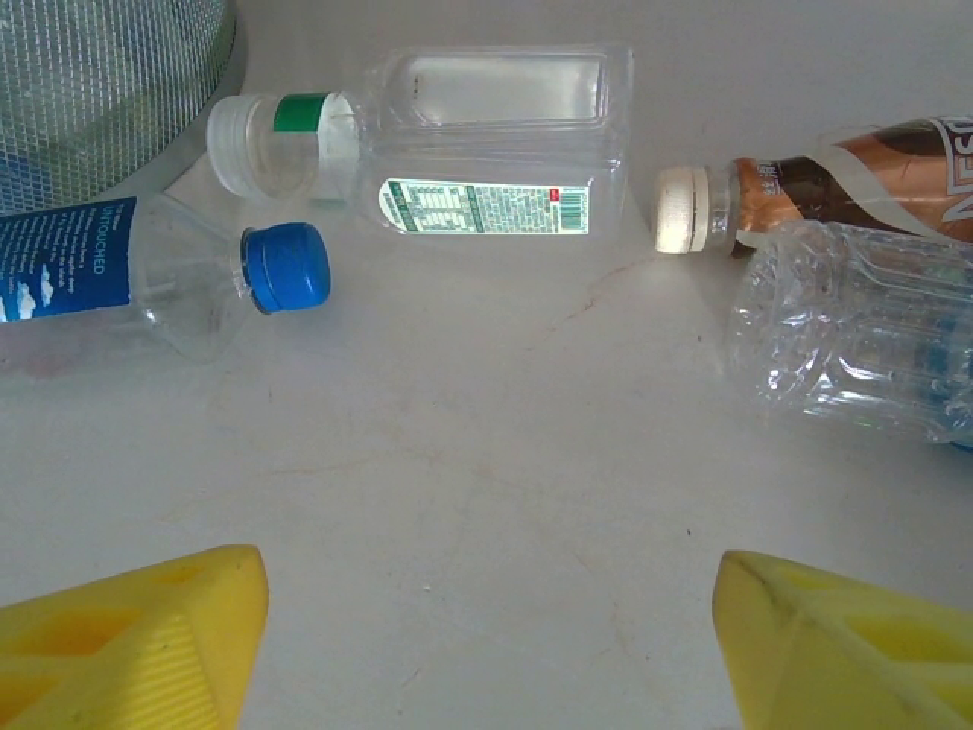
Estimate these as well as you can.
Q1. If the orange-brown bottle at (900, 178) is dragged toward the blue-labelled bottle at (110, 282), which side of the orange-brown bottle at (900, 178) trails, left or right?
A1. Right

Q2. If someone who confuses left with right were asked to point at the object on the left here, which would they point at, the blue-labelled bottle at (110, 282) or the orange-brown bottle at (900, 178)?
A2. The orange-brown bottle

